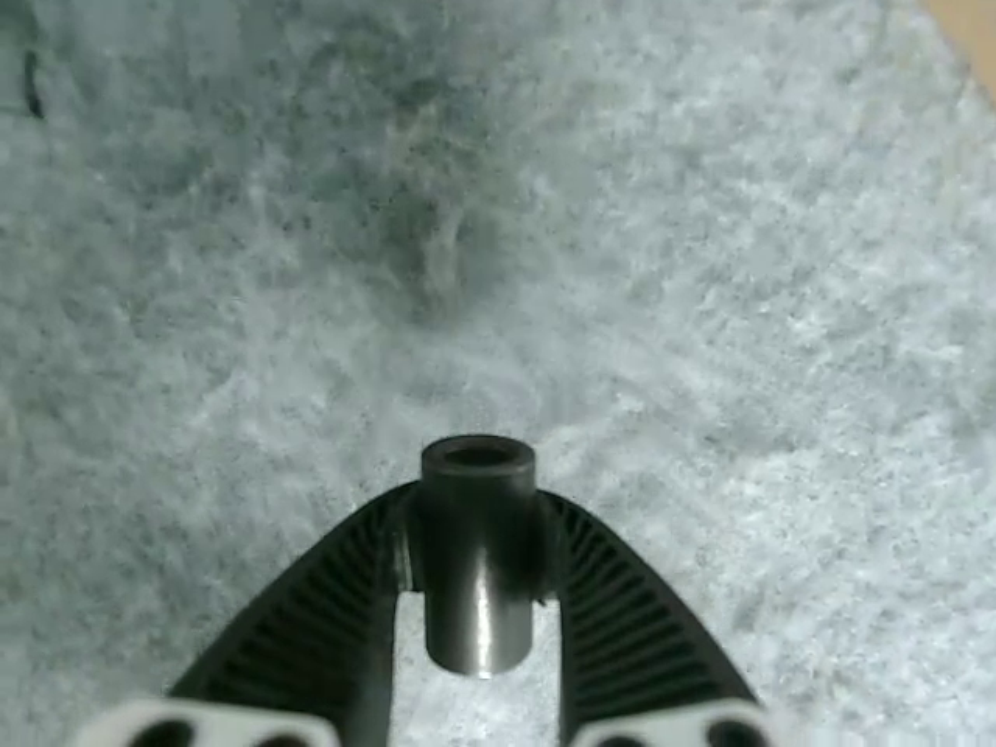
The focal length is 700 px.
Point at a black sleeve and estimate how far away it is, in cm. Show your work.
Position in the image: (478, 584)
Opposite edges: (476, 436), (476, 676)
Apparent size = 676 - 436 = 240 px
Physical size ≈ 4.0 cm
Distance = focal length × physical size / apparent size = 700 × 4.0 / 240 = 11.7 cm
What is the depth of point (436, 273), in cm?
17.4
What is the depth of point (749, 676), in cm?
19.7
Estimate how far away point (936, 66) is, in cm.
18.0
